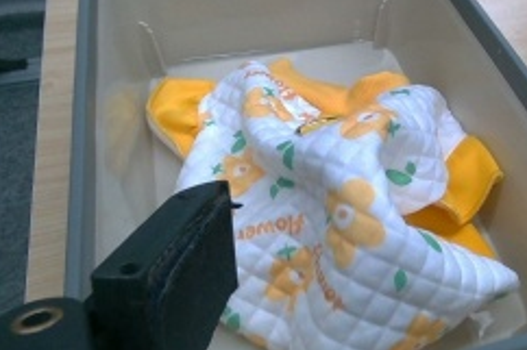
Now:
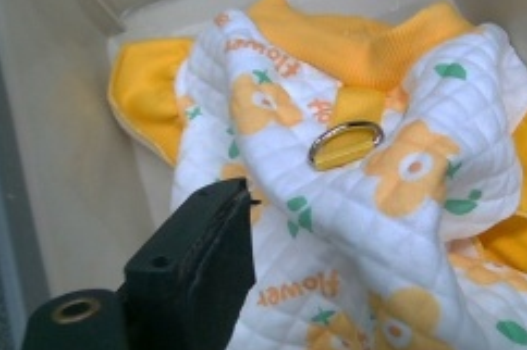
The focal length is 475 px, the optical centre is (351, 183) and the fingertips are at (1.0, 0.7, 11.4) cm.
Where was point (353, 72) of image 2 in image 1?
[333, 107]
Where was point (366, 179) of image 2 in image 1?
[334, 124]
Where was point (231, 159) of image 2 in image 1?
[232, 153]
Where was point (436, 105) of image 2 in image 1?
[387, 99]
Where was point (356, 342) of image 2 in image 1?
[310, 266]
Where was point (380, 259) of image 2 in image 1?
[338, 162]
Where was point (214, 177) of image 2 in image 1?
[215, 165]
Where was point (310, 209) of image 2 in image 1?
[293, 145]
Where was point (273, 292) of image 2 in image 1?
[251, 229]
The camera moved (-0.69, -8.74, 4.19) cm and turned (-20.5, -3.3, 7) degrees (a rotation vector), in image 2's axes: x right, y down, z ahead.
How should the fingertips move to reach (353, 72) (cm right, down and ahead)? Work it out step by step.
Same point in image 1: (333, 107)
Lens distortion: small
Without the rotation = (333, 107) rotated by (20.5, 3.3, -7) degrees = (338, -85)
Shift in y = -85 - 72 = -157 px
Pixels from centre = -85 - 183 = -268 px
Depth = (focal length · move down - pixels from centre · move ahead) / shift = (475 · (-8.74) - (-268) · 4.19) / (-157) = (-4151.5 - (-1122.92)) / (-157) = -3028.58 / (-157) = 19.3 cm
Right of the camera = (x - centre x) · depth / focal length = (353 - 351) · 19.3 / 475 = 0.1 cm
Down from the camera = (y - centre y) · depth / focal length = (72 - 183) · 19.3 / 475 = -4.5 cm
Offset = (right, down, depth) - fingertips = (0.1, -4.5, 19.3) - (1.0, 0.7, 11.4) = (-0.9, -5.2, 7.9) cm
Between the fingers? no
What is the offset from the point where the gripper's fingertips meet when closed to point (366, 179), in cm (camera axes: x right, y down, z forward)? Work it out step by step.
Same point in image 1: (334, 124)
Lens distortion: small
Without the rotation = (334, 124) rotated by (20.5, 3.3, -7) degrees = (342, -63)
Shift in y = -63 - 179 = -242 px
Pixels from centre = -63 - 183 = -246 px
Depth = (focal length · move down - pixels from centre · move ahead) / shift = (475 · (-8.74) - (-246) · 4.19) / (-242) = (-4151.5 - (-1030.74)) / (-242) = -3120.76 / (-242) = 12.9 cm
Right of the camera = (x - centre x) · depth / focal length = (366 - 351) · 12.9 / 475 = 0.4 cm
Down from the camera = (y - centre y) · depth / focal length = (179 - 183) · 12.9 / 475 = -0.1 cm
Offset = (right, down, depth) - fingertips = (0.4, -0.1, 12.9) - (1.0, 0.7, 11.4) = (-0.6, -0.8, 1.5) cm
Between the fingers? no
